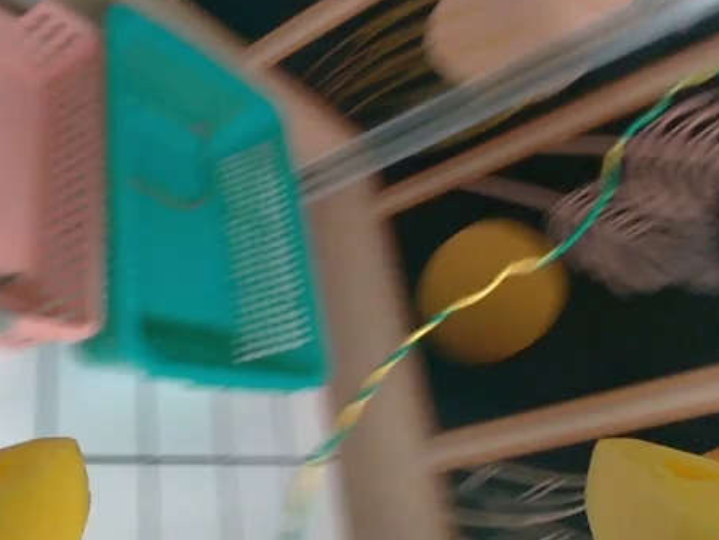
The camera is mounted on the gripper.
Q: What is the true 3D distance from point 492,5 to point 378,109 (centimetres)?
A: 21.3
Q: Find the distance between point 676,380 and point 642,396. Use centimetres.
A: 3.7
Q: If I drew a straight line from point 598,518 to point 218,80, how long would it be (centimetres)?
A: 65.6
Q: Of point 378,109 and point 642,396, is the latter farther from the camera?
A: no
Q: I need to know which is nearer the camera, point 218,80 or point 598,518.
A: point 598,518
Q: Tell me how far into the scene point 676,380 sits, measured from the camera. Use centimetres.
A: 68.1
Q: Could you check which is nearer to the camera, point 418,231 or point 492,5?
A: point 492,5
